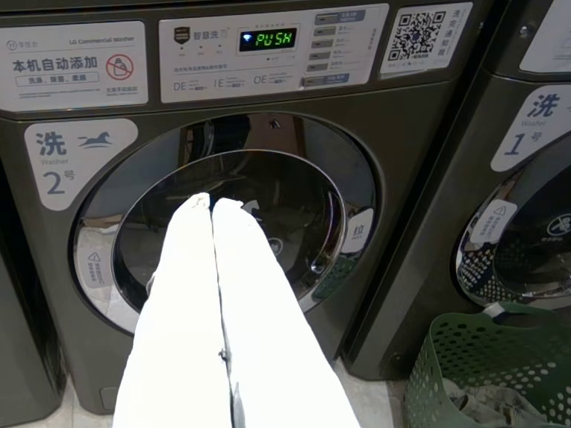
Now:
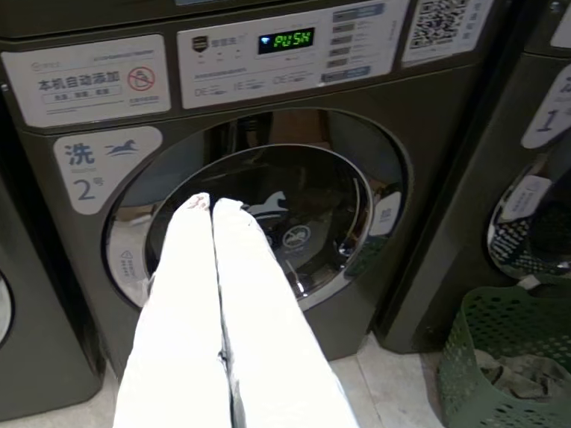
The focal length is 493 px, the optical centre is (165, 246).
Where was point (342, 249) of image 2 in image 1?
[313, 266]
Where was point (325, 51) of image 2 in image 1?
[305, 54]
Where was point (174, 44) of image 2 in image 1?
[155, 33]
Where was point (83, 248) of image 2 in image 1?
[50, 247]
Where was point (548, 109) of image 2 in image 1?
[516, 132]
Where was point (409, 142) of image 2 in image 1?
[383, 157]
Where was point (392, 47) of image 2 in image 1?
[371, 56]
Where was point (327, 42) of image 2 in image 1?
[308, 44]
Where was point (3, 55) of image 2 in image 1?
out of view
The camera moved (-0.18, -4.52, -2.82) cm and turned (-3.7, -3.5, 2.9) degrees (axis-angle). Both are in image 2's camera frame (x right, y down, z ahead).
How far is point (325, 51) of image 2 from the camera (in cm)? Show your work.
Match in image 1: (305, 54)
Lens distortion: small
With the camera's turn undone = (305, 54) rotated by (3.7, 3.5, -2.9) degrees = (331, 4)
Parallax in y = 4 − 51 = -47 px
Pixels from centre = 4 − 246 = -242 px
Depth = (focal length × move down − pixels from centre × move ahead) / parallax = (493 × (-4.52) − (-242) × (-2.82)) / (-47) = (-2228.36 − 682.44) / (-47) = -2910.8 / (-47) = 61.9 cm
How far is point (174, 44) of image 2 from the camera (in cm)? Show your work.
Match in image 1: (155, 33)
Lens distortion: small
With the camera's turn undone = (155, 33) rotated by (3.7, 3.5, -2.9) degrees = (173, -6)
Parallax in y = -6 − 44 = -50 px
Pixels from centre = -6 − 246 = -252 px
Depth = (focal length × move down − pixels from centre × move ahead) / parallax = (493 × (-4.52) − (-252) × (-2.82)) / (-50) = (-2228.36 − 710.64) / (-50) = -2939 / (-50) = 58.8 cm
